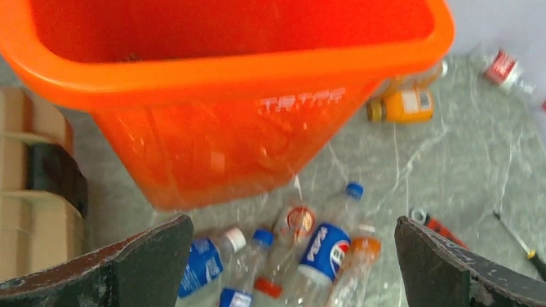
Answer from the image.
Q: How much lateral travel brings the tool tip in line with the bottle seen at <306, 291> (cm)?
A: 0.4 centimeters right, roughly.
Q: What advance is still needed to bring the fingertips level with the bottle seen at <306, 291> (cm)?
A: 11.4 centimeters along the approach axis.
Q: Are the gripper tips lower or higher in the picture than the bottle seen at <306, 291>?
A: The gripper tips are higher in the picture.
